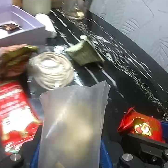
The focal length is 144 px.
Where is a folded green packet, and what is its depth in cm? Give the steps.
Position in the image: (84, 51)
Endpoints: (73, 61), (93, 47)
Apparent size = √((93 − 73)² + (61 − 47)²) = 24 px
Physical size ≈ 4.5 cm
Depth = focal length × physical size ÷ apparent size = 144 × 4.5 ÷ 24 = 27.0 cm
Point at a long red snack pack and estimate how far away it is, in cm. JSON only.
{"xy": [12, 114], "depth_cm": 17.7}
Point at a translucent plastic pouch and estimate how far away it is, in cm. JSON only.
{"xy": [74, 121], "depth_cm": 10.7}
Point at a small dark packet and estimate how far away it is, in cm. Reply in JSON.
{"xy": [9, 27], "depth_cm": 33.3}
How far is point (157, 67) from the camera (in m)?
0.313
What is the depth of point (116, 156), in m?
0.082
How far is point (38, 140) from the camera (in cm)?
9.6
